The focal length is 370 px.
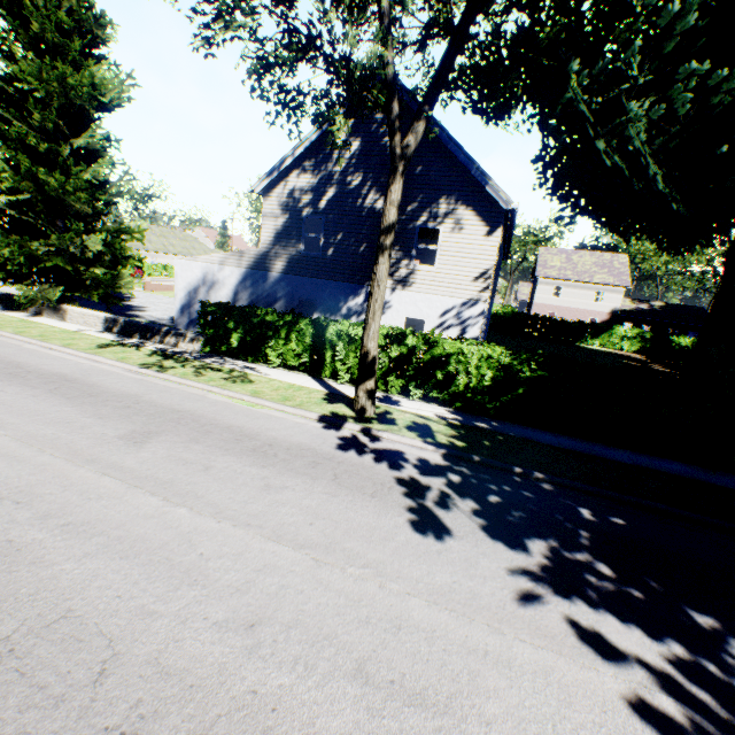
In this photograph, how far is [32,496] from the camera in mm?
5527

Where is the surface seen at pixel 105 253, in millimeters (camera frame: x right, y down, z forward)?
(-12106, -5271, 16953)

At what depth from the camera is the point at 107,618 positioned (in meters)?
3.88

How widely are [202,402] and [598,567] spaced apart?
9.36 metres

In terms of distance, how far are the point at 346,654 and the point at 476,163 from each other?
554 inches

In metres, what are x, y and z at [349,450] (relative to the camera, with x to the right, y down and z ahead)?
(-0.40, 1.89, 8.34)

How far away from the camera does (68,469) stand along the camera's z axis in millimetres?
6301

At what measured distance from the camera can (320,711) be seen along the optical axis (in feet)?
10.9

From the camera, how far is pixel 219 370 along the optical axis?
12.6 metres

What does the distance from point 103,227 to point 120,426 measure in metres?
14.1

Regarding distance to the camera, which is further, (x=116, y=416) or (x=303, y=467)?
(x=116, y=416)

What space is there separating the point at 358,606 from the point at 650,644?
354 cm

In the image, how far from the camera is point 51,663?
3412mm

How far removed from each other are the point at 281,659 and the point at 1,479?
18.0ft

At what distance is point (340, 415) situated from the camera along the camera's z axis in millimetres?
10062

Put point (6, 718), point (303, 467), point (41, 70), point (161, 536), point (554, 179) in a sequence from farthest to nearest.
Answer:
1. point (554, 179)
2. point (41, 70)
3. point (303, 467)
4. point (161, 536)
5. point (6, 718)

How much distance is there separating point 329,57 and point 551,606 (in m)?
10.4

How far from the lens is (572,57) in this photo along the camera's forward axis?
453 inches

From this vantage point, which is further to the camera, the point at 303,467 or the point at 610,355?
the point at 610,355

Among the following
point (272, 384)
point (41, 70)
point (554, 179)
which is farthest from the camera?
point (554, 179)

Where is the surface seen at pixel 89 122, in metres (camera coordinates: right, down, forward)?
(-12.67, -11.15, 16.72)

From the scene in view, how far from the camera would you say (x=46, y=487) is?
18.9ft
